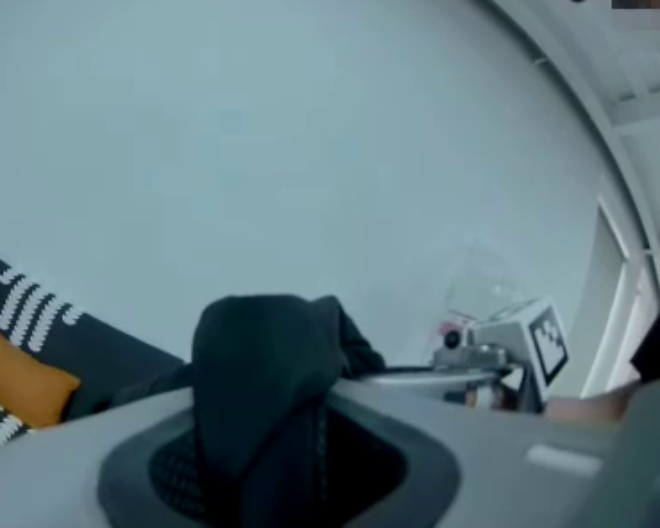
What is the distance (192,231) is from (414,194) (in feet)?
2.55

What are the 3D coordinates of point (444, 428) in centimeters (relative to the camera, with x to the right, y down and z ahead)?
(3.6, 4.8, 7.5)

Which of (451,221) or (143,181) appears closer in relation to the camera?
(143,181)

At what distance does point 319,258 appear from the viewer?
871 mm

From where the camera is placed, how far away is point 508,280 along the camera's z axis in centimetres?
108.9

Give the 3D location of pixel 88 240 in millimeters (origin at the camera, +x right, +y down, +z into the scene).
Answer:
(-710, -63, 596)

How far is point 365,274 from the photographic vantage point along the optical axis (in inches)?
36.80

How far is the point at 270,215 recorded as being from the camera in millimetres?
804

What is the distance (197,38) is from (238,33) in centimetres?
14.5

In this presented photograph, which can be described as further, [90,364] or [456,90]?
[456,90]

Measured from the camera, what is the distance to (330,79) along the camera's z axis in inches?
33.20

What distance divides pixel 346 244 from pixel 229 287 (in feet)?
1.31

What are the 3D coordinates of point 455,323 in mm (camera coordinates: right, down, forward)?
(470, 219, 1008)

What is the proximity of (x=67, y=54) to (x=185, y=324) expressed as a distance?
3.414 ft

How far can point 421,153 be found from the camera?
99.2cm

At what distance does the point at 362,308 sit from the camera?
93.8 centimetres

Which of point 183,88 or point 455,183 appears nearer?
point 183,88

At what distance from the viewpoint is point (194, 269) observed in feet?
2.39

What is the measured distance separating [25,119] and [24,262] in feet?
1.63

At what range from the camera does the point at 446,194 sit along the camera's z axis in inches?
41.08

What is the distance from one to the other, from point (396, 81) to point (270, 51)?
489 millimetres
